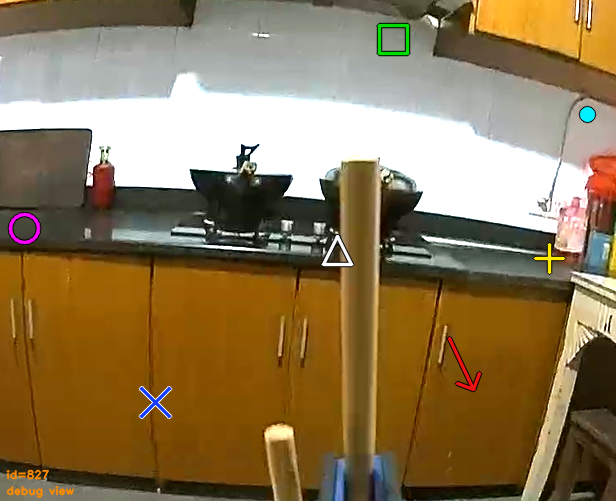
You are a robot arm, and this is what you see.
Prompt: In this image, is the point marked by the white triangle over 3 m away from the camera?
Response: nope

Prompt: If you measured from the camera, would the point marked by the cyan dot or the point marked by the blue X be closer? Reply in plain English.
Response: In the comparison between the point marked by the cyan dot and the point marked by the blue X, the closer to the camera is the point marked by the blue X.

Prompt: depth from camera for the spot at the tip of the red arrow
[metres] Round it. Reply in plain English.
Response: The spot at the tip of the red arrow is at a depth of 1.4 m.

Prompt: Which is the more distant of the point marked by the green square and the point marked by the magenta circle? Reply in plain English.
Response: As for the point marked by the green square and the point marked by the magenta circle, the farther away is the point marked by the green square.

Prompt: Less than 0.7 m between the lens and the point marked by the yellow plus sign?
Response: nope

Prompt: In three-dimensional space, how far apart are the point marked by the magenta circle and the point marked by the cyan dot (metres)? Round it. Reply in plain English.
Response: The Euclidean distance from the point marked by the magenta circle to the point marked by the cyan dot measures 2.1 m.

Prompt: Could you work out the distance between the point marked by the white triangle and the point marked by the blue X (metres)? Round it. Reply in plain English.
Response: The 3D distance between the point marked by the white triangle and the point marked by the blue X comes to 0.6 m.

